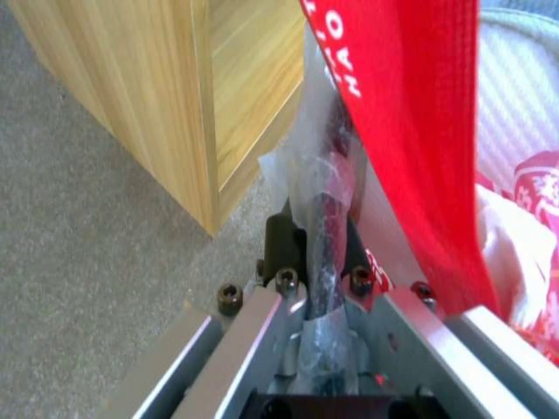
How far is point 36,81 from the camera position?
46.9cm

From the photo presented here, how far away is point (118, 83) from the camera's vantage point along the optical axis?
1.036ft

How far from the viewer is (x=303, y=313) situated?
0.327ft

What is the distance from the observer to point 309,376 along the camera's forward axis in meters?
0.095

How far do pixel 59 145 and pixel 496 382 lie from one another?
0.553 m

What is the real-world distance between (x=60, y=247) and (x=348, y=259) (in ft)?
1.418

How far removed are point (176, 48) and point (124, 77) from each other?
0.124 meters

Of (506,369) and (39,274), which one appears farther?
(39,274)

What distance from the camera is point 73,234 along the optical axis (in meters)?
0.398

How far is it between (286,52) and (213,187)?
234 millimetres

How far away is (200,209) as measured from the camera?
0.390 m

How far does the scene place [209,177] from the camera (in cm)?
31.0

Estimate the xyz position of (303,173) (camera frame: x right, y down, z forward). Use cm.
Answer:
(1.1, -1.2, 12.3)

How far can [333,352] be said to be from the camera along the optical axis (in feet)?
0.315

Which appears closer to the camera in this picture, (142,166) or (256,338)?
(256,338)

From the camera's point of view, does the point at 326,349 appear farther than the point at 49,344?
No

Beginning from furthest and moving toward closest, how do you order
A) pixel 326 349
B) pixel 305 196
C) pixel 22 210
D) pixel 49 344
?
pixel 22 210
pixel 49 344
pixel 305 196
pixel 326 349

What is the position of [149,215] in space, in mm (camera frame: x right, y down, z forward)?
(-194, 4, 423)

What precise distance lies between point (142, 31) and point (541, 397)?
0.274 m

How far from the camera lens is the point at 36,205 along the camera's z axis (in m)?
0.403

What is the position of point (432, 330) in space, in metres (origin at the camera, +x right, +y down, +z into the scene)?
(0.041, 0.024, 0.075)

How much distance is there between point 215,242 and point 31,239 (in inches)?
9.87

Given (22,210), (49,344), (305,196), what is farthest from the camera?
(22,210)
